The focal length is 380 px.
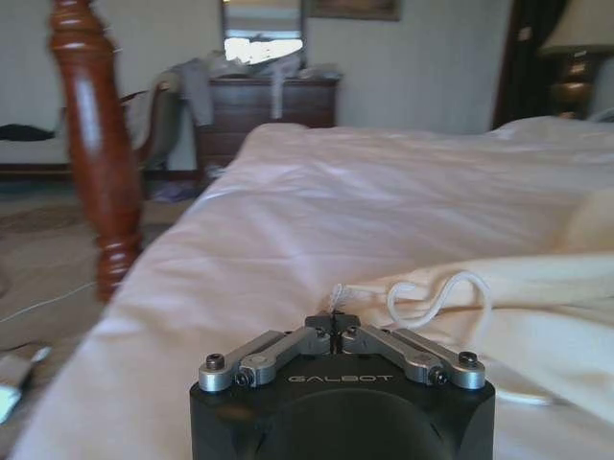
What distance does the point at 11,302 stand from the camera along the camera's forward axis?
4.762ft

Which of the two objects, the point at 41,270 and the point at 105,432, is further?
the point at 41,270

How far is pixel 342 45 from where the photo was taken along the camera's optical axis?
10.906 feet

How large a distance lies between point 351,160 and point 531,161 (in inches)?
17.06

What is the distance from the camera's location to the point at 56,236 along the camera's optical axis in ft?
7.011

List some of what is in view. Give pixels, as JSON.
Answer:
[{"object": "clothes", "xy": [537, 298]}]

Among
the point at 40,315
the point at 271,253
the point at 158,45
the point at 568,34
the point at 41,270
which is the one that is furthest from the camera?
the point at 158,45

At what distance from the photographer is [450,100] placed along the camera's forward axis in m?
3.551

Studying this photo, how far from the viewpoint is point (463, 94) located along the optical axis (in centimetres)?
354.0

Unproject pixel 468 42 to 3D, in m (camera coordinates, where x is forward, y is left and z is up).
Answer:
(3.394, -1.443, 1.740)

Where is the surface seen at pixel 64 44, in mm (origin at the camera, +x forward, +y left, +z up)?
(508, 332, 259)

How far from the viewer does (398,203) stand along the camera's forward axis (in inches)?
20.41

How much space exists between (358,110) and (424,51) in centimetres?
77.8

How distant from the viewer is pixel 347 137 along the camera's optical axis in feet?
4.326

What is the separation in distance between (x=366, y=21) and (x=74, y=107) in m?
3.317

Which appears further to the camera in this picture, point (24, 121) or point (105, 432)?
point (24, 121)

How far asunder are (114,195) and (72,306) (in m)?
1.080

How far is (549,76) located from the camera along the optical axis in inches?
127.18
